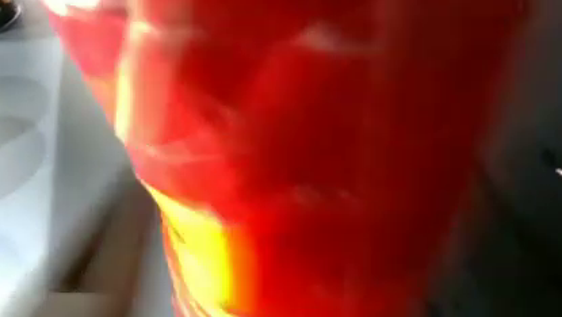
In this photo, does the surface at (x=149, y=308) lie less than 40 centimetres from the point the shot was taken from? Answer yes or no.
yes
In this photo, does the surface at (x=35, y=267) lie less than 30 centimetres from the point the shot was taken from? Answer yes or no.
yes
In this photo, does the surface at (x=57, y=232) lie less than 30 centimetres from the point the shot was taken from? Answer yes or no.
yes
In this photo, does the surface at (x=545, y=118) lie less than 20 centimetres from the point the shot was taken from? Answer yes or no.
yes
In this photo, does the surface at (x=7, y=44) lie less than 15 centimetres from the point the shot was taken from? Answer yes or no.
no
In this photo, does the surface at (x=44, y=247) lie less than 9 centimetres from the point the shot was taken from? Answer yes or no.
no
